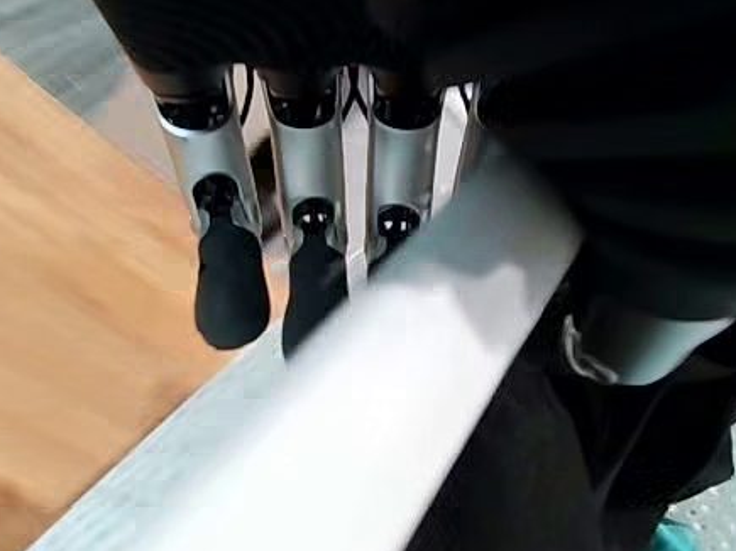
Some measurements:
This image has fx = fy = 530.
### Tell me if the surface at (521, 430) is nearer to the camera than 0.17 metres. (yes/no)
Yes

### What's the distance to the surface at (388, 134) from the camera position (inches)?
4.7

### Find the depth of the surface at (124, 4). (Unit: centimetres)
7.1

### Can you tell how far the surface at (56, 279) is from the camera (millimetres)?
300

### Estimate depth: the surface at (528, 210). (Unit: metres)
0.079

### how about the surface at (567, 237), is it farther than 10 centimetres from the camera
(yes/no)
No

